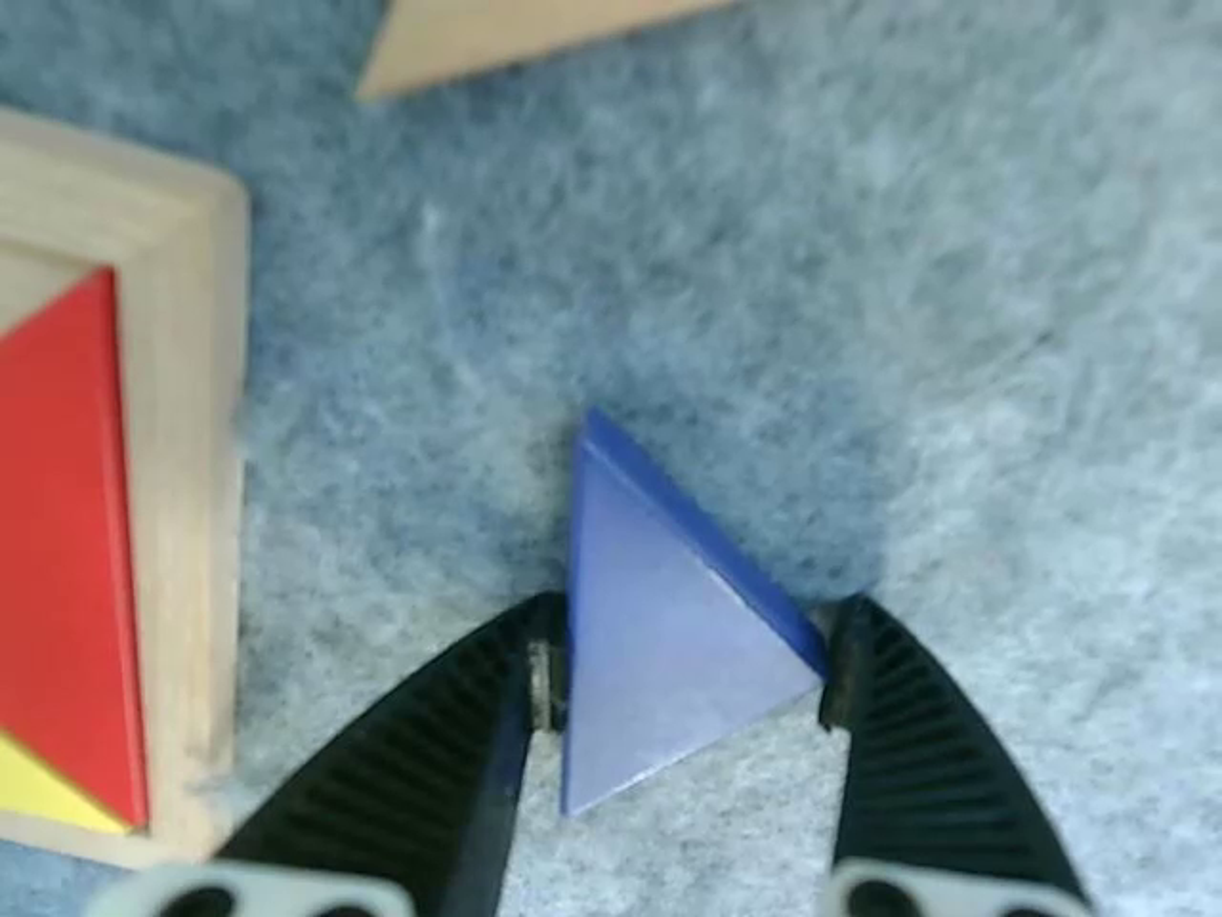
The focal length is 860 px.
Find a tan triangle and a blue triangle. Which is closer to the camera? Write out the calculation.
Tan triangle: at (497, 29), depth ≈ 7.2 cm
Blue triangle: at (667, 621), depth ≈ 10.6 cm
Depths: 7.2 < 10.6
Closer to the camera: tan triangle
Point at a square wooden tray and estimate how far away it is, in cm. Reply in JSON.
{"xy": [182, 247], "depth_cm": 8.6}
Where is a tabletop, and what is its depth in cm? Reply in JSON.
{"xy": [957, 287], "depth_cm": 8.9}
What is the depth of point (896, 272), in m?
0.089
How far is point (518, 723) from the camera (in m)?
0.103
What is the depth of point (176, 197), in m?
0.083
